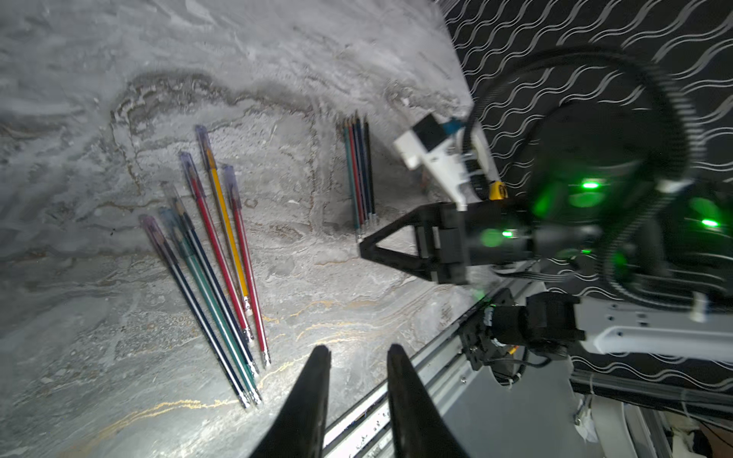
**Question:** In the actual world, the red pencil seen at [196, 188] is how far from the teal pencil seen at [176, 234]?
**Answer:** 4.7 centimetres or so.

